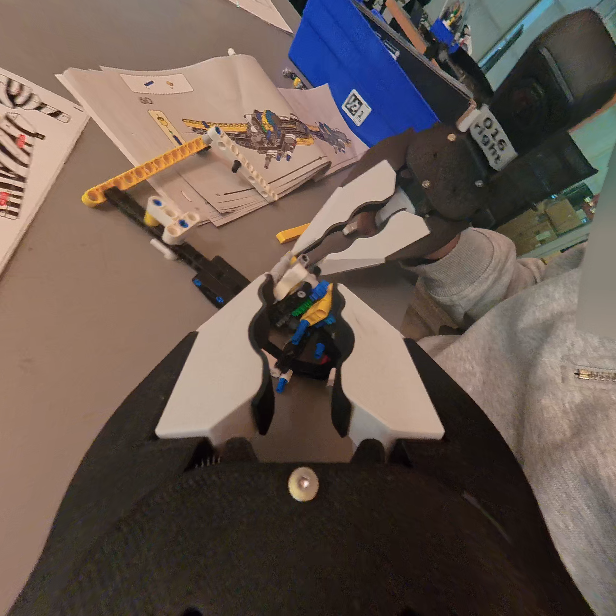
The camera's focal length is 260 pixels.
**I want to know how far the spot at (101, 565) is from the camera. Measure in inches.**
1.6

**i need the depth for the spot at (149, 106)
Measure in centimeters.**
20.0

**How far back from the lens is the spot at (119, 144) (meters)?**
0.173

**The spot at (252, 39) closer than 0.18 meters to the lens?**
no

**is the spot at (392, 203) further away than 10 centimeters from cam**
yes

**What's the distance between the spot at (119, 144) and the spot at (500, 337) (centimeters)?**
35.2

